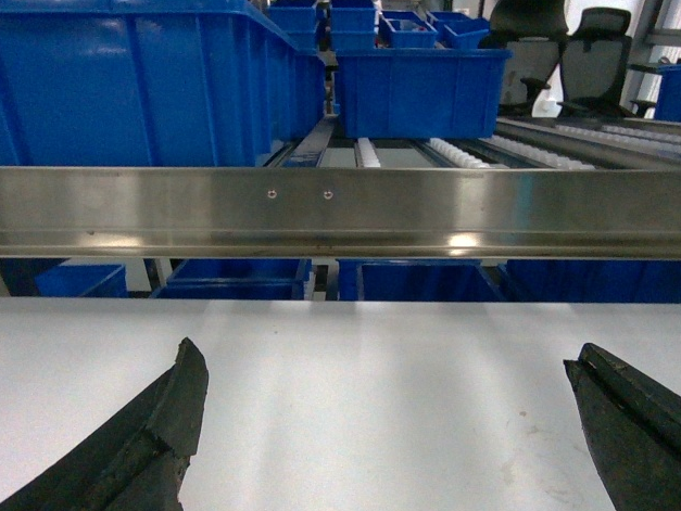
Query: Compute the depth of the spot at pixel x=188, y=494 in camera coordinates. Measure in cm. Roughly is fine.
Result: 33
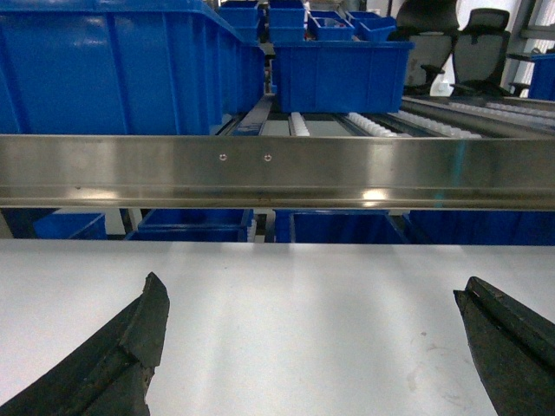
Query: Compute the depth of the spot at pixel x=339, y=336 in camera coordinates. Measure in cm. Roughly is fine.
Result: 40
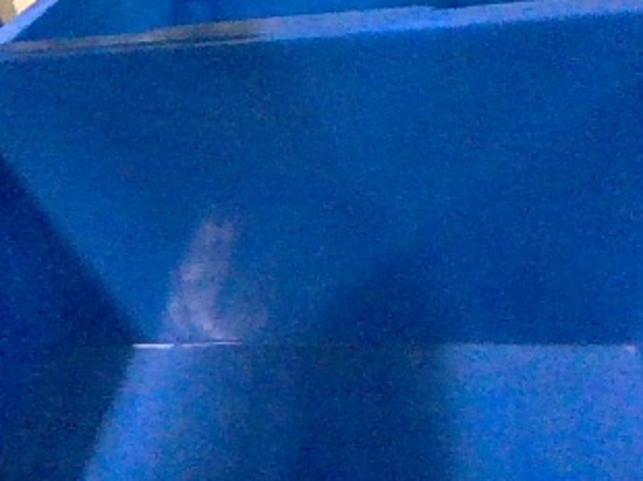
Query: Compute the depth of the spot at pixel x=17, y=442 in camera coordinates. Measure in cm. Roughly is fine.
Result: 40
